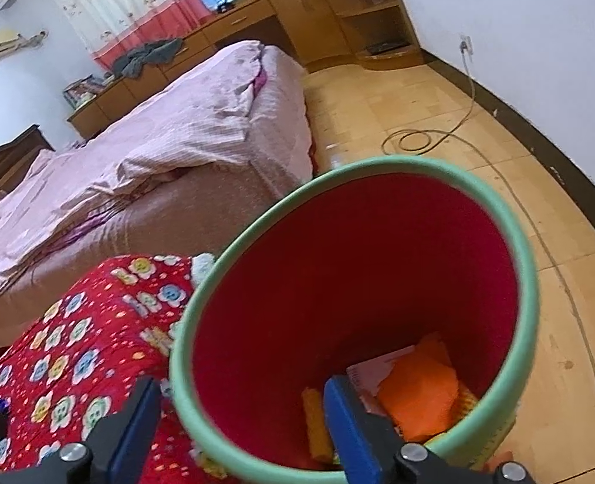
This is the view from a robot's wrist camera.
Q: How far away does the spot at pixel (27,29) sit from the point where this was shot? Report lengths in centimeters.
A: 257.8
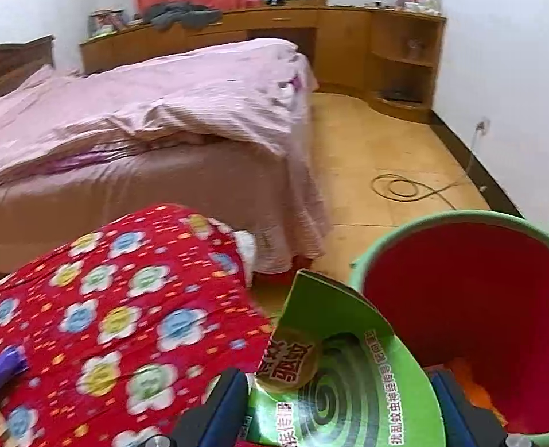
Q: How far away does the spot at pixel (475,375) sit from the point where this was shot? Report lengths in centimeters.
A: 38.5
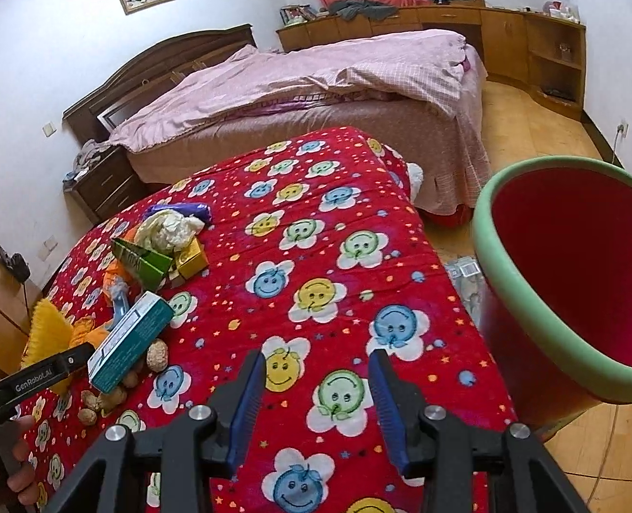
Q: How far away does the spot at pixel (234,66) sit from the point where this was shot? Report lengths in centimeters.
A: 204.4
